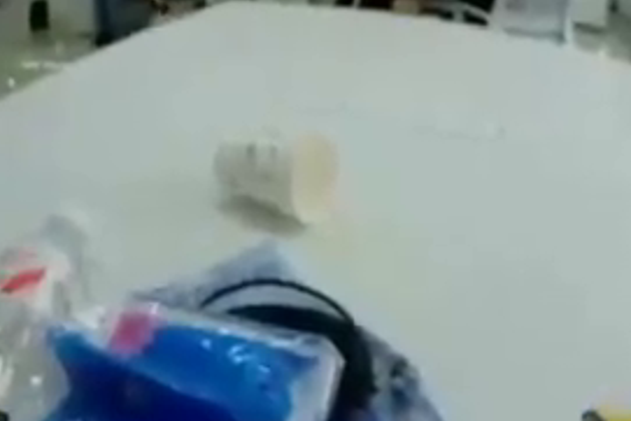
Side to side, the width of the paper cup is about 5.5 centimetres.
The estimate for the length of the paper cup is 9.7 centimetres.
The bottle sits 23.7 centimetres from the camera.
